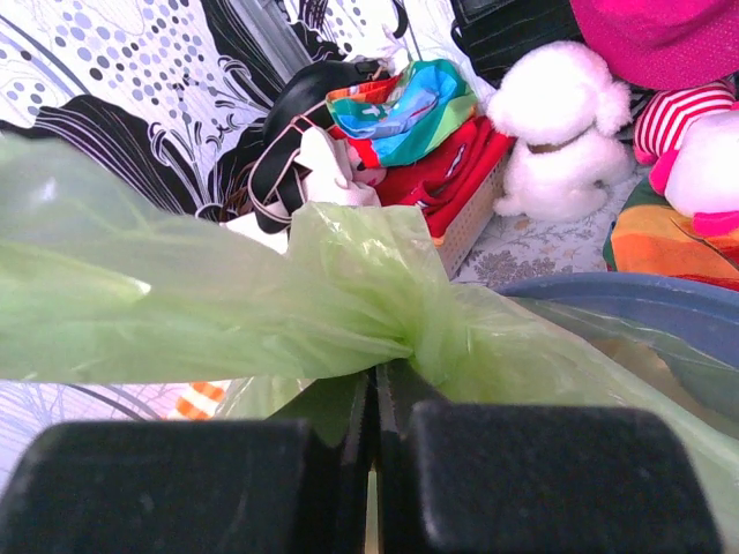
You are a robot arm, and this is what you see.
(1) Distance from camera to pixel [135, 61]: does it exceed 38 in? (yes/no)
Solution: No
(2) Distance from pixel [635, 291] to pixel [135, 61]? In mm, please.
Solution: 680 mm
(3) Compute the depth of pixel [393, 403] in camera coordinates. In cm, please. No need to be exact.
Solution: 8 cm
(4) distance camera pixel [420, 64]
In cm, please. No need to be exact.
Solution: 66 cm
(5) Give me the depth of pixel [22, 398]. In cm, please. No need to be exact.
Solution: 54 cm
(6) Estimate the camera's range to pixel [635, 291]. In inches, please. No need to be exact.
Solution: 7 in
